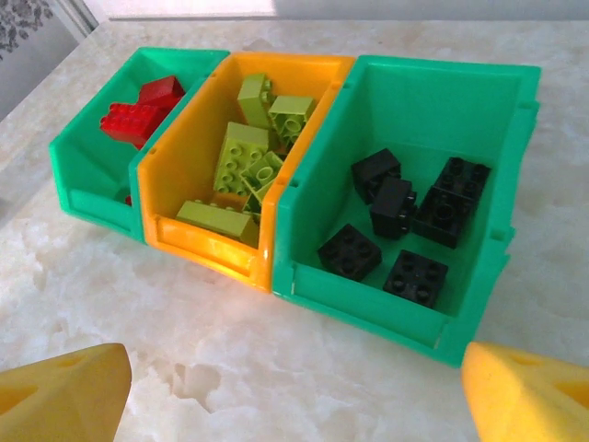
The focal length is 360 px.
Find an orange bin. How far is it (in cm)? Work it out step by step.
Position in the image: (177, 170)
Edge pixels: (192, 261), (268, 53)
Size in the image = √((268 − 192)² + (261 − 53)²) = 221 px
Actual size ≈ 18.2 cm
Distance from the camera = focal length × actual size / size in the image = 360 × 18.2 / 221 = 29.6 cm
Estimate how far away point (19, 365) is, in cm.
30.3
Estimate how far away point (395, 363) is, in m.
0.229
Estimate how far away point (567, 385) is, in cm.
7.1
